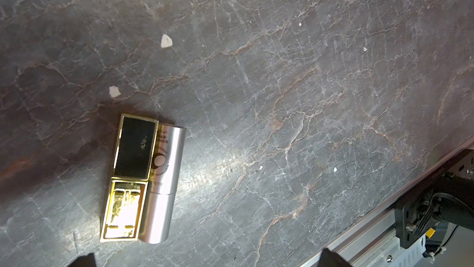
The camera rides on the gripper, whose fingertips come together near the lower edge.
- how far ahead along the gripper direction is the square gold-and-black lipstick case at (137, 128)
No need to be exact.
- Roughly 7 centimetres ahead of the tips.
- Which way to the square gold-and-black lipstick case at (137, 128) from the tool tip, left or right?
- Easy: left.
